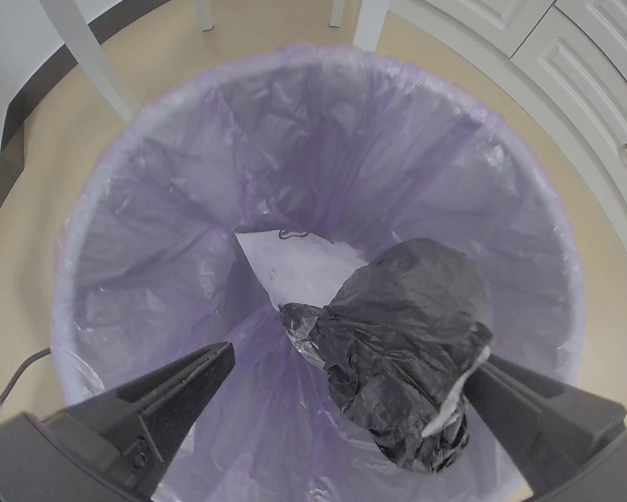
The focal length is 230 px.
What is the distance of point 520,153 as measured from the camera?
0.266ft

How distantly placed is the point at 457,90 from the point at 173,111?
13.6cm

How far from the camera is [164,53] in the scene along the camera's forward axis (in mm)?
387

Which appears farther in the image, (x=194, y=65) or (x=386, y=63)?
(x=194, y=65)

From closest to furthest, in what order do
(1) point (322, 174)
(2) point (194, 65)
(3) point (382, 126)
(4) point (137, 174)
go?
(4) point (137, 174), (3) point (382, 126), (1) point (322, 174), (2) point (194, 65)

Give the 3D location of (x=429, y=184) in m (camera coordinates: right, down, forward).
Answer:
(0.069, -0.039, 0.123)

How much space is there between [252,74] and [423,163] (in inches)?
3.92

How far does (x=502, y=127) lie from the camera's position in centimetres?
8.6

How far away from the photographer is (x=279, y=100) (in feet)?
0.32

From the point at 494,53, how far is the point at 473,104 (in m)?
0.60

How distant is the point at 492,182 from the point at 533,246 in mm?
41

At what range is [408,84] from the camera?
9.0 centimetres

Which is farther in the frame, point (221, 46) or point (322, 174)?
point (221, 46)

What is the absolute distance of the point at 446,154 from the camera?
10.5cm

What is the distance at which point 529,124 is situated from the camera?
0.38 metres

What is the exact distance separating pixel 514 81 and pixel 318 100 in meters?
0.66

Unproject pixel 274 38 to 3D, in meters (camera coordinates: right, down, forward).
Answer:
(-0.101, -0.477, 0.395)

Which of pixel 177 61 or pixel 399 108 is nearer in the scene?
pixel 399 108

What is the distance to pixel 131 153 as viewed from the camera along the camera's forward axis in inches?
2.92

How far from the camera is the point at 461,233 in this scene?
0.411 feet

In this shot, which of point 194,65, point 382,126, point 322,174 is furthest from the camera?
point 194,65

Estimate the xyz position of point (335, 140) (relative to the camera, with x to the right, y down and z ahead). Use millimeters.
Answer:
(12, -62, 120)

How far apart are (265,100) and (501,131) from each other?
120 mm
